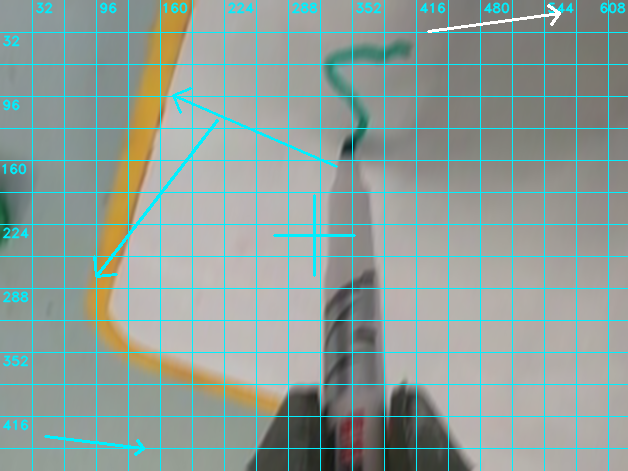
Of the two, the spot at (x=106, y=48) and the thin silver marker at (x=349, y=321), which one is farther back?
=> spot at (x=106, y=48)
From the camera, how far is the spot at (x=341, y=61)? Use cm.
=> 17.9
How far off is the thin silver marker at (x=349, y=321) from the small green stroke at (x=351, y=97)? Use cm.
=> 5.6
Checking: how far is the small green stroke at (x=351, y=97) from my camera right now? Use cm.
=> 18.4
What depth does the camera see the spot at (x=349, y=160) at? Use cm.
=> 19.0
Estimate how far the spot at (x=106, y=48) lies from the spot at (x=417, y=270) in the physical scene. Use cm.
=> 12.2
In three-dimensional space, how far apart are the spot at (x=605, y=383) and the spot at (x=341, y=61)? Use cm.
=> 10.7
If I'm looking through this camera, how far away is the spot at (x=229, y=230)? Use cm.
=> 21.4
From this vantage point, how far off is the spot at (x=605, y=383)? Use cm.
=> 22.5
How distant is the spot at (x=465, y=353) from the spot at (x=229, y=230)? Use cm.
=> 6.6
